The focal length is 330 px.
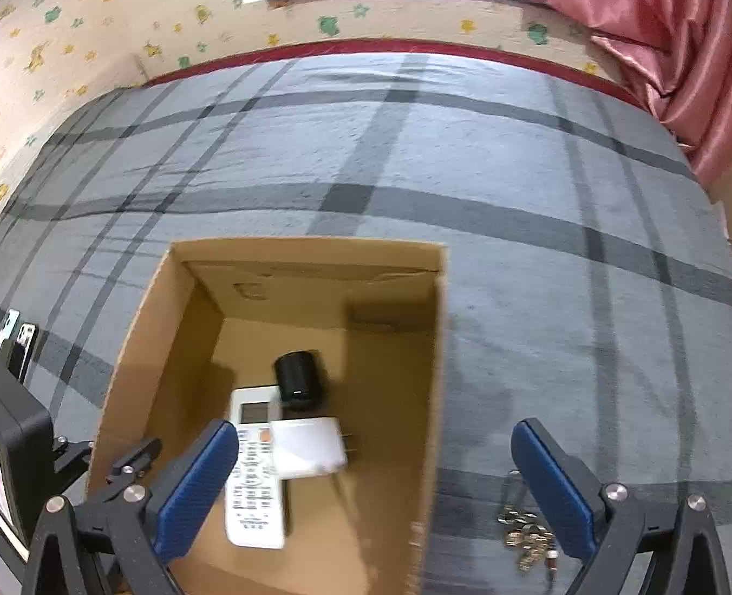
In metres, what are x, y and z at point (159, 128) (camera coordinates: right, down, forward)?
(-0.500, -0.421, 0.619)

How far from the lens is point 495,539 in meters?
0.19

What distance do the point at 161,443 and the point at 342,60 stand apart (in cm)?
81.5

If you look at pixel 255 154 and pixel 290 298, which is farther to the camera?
pixel 255 154

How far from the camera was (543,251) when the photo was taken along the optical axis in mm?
334

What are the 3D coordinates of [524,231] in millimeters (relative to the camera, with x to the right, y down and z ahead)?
(183, -80, 351)

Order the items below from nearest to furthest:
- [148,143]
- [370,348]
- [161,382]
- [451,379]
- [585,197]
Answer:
[161,382], [451,379], [370,348], [585,197], [148,143]

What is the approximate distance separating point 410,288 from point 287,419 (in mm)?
143

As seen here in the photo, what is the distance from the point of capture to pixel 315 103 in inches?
21.86

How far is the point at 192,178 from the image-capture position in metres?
0.48

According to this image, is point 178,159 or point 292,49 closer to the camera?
point 178,159

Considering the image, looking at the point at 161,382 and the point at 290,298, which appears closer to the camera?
the point at 161,382

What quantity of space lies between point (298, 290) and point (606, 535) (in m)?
0.25

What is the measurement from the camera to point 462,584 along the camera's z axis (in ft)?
0.57

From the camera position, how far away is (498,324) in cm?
29.2

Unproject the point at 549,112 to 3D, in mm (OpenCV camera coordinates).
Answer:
(340, -360, 492)

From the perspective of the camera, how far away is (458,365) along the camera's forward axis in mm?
275

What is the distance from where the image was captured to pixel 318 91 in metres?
0.58

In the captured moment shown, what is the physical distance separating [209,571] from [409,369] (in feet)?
0.86

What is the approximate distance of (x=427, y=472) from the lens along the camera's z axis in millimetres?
136

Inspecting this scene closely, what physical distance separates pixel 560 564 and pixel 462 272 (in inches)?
11.50

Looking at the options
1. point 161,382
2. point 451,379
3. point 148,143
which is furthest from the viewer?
point 148,143

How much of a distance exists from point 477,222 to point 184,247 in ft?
0.99
